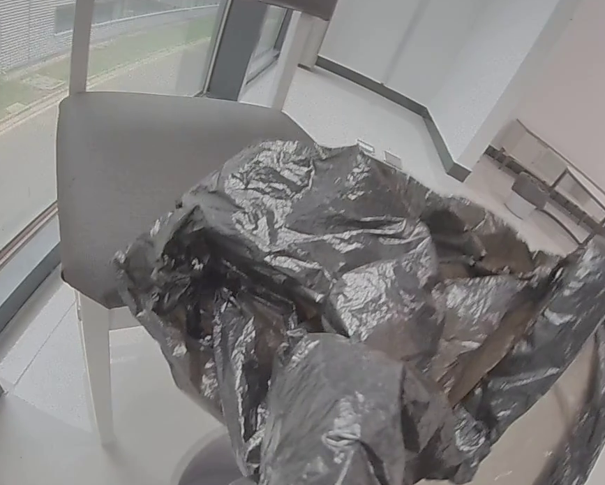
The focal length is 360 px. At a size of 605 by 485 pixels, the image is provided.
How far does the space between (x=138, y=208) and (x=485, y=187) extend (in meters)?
2.591

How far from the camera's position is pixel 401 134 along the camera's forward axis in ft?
8.162

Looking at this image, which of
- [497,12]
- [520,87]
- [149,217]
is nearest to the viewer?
[149,217]

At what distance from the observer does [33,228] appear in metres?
0.670

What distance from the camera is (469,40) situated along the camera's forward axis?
8.965 ft

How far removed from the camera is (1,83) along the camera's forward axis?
1.483 ft

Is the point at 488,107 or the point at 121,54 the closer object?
the point at 121,54

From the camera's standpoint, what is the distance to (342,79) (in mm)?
3065

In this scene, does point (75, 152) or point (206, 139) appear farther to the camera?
point (206, 139)

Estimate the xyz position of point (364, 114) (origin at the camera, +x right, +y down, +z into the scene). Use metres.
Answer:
(0.441, -0.893, 2.498)

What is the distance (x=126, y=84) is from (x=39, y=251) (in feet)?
1.749

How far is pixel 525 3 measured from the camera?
77.87 inches

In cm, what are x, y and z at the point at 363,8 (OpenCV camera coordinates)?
(54.0, -193.8, 277.9)

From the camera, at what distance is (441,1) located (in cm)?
266.6

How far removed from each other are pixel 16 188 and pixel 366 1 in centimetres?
306.3

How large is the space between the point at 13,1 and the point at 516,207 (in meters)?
2.689

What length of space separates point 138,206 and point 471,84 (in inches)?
108.96

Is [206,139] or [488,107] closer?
[206,139]

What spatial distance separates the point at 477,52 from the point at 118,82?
2645 millimetres

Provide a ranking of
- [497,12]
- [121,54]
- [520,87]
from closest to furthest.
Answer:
[121,54] < [520,87] < [497,12]

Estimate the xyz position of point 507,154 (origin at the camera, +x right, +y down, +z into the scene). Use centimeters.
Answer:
(185.6, -82.2, 308.5)

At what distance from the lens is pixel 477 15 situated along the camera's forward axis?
2.678 metres

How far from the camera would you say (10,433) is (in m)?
0.426
